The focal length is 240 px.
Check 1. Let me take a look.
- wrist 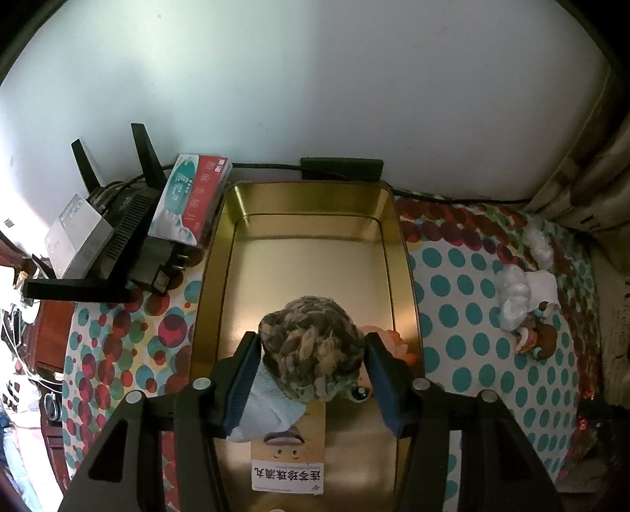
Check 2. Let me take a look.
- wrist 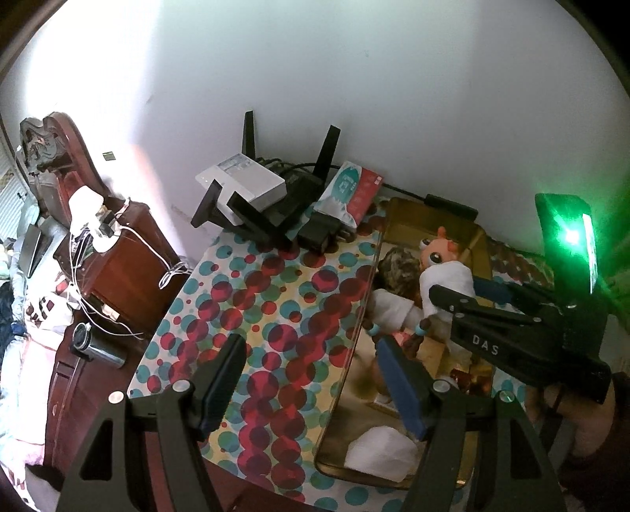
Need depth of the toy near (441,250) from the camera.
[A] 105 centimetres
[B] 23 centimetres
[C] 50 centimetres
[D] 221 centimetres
B
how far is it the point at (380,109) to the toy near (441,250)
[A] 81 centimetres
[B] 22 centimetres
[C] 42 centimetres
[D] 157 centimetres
B
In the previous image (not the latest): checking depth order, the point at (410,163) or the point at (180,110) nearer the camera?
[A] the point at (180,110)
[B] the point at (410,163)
A
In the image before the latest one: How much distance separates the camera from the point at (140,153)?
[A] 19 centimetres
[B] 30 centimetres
A
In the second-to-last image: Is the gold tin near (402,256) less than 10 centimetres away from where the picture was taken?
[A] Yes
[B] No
B
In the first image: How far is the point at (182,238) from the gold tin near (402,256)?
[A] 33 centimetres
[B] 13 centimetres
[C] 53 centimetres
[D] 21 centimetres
D
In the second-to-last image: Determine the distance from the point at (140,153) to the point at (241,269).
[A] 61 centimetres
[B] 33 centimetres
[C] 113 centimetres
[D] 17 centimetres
D
